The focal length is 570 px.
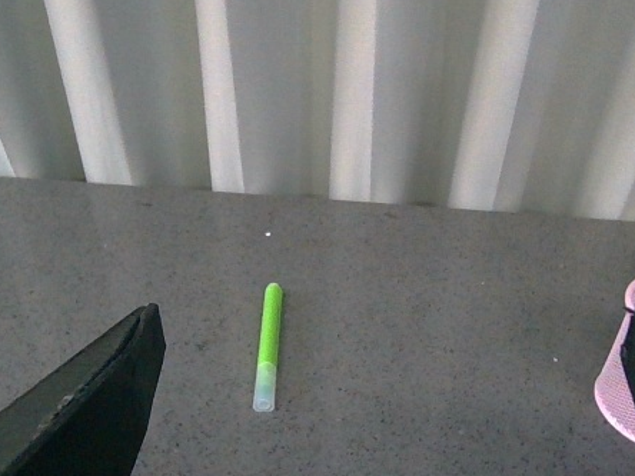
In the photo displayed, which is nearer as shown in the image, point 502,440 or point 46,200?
point 502,440

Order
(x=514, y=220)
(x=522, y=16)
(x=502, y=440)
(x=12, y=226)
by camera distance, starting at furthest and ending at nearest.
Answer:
(x=514, y=220), (x=12, y=226), (x=522, y=16), (x=502, y=440)

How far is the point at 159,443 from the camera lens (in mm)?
407

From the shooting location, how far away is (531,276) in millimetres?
581

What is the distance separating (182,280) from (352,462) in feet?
0.82

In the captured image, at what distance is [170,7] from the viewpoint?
621 mm

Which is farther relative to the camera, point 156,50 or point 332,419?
point 156,50

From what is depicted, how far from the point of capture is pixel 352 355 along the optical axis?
48.2 centimetres

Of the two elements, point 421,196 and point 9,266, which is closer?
point 9,266

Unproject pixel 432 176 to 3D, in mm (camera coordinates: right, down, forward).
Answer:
(144, -77, 704)

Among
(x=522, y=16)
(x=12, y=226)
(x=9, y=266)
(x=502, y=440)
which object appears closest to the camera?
(x=502, y=440)

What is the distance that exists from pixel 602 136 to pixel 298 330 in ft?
1.41

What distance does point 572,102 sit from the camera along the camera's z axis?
0.63 meters

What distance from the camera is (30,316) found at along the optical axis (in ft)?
1.68

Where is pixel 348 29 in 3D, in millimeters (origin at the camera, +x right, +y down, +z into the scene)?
(32, -215, 578)

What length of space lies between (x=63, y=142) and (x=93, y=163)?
0.07 meters

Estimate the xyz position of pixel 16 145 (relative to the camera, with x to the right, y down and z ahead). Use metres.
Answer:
(-0.374, -0.116, 0.712)

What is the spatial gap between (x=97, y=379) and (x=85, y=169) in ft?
2.34

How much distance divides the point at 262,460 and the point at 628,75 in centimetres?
53.9

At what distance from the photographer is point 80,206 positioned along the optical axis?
66.9 cm

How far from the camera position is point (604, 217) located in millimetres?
684

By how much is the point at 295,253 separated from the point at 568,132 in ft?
1.15

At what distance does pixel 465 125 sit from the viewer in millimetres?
641
